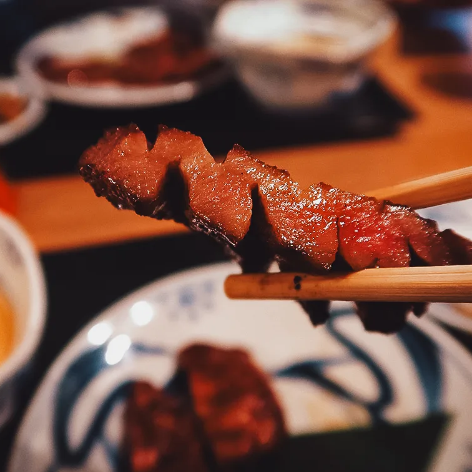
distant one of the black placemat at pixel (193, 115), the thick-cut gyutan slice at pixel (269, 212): The black placemat
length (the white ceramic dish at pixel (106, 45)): 16.3 centimeters
